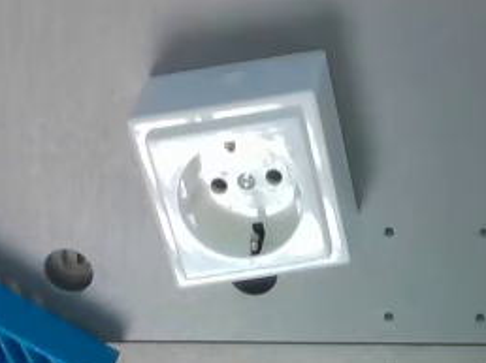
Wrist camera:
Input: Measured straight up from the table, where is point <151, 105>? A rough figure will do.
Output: 4 cm
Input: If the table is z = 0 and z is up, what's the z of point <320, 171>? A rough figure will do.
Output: 5 cm
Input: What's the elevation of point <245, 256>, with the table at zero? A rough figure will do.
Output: 5 cm
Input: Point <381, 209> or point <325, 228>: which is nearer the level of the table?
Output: Point <381, 209>
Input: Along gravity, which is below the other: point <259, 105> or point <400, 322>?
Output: Point <400, 322>
